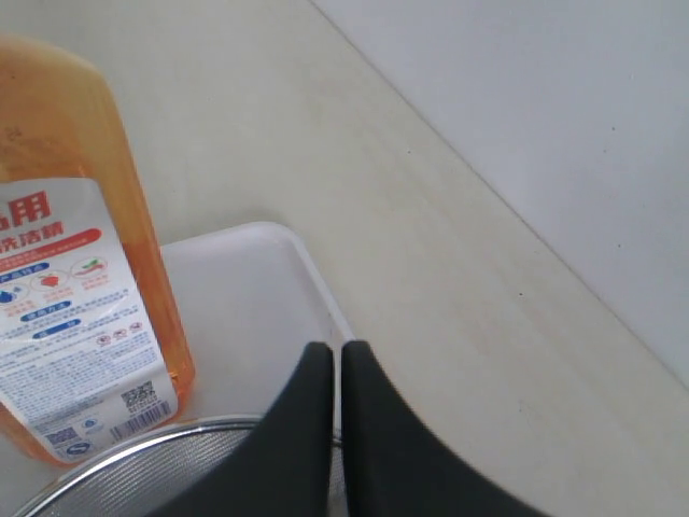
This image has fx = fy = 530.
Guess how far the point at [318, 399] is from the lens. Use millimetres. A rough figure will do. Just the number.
87
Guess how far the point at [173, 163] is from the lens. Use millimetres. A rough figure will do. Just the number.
451
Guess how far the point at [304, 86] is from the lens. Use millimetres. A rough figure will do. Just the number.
548
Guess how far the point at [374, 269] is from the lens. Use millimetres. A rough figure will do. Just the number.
392
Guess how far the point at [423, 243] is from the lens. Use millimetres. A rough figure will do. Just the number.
415
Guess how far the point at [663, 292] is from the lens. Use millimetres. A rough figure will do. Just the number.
350
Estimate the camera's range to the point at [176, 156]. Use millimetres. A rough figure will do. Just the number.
457
